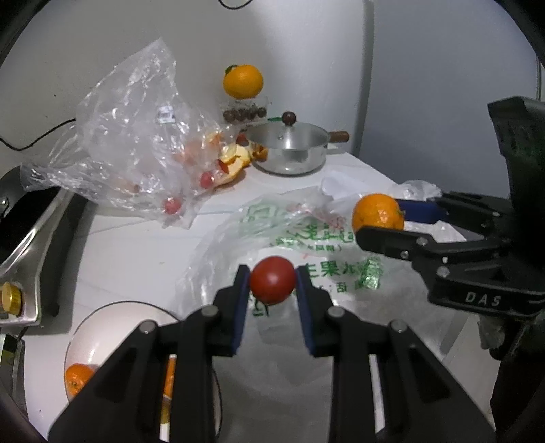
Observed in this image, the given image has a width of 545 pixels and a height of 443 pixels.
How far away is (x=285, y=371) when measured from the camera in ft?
0.483

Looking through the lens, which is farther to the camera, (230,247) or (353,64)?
(353,64)

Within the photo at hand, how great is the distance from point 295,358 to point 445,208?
0.180m

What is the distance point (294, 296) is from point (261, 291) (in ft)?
0.367

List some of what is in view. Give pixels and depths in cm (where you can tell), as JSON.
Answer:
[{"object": "orange", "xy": [243, 81], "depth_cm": 39.5}, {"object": "lidded steel pot", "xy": [290, 150], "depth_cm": 34.2}, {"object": "red tomato", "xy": [273, 285], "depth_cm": 10.7}, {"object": "tangerine", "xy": [77, 378]}, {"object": "crumpled clear bag", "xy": [136, 147]}, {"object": "white bowl", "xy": [99, 327]}]

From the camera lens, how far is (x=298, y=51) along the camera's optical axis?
49.8 centimetres

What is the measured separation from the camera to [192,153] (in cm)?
29.8

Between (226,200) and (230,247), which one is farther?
(226,200)

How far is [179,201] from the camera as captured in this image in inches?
11.46

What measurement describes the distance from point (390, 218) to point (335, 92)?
72.8cm

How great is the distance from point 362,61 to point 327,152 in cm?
54.9

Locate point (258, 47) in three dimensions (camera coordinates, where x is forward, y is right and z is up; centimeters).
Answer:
(44.8, -3.6, 49.4)

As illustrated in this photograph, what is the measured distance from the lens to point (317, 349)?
65mm

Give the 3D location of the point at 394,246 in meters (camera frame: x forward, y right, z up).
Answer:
(0.111, 0.075, -0.016)

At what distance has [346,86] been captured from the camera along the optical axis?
2.149 ft

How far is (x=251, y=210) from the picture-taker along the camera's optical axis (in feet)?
0.765

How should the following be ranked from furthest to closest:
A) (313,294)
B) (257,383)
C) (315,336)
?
1. (257,383)
2. (313,294)
3. (315,336)

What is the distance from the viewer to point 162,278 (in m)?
0.219
